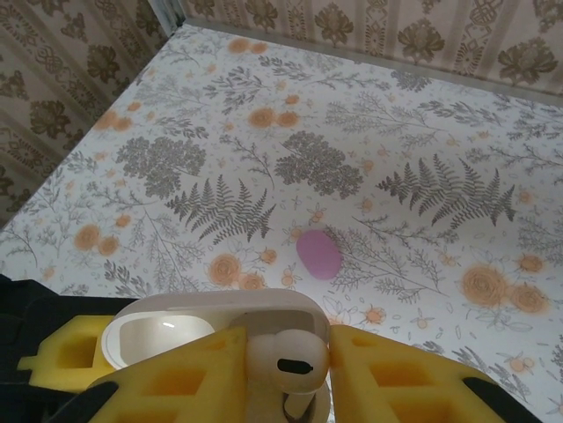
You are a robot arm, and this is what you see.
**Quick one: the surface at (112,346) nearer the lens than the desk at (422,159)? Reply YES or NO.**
YES

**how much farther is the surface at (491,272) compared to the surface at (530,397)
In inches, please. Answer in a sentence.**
The gap is 2.1 inches.

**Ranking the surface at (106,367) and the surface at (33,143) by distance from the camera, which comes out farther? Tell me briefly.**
Farther: the surface at (33,143)

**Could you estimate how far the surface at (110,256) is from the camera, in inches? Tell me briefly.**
Looks like 18.2 inches.

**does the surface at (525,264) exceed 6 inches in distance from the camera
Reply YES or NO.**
YES

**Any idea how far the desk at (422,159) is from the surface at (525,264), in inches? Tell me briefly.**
Around 6.6 inches, point to point.

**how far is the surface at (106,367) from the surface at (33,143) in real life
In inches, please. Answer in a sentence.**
That's roughly 25.0 inches.

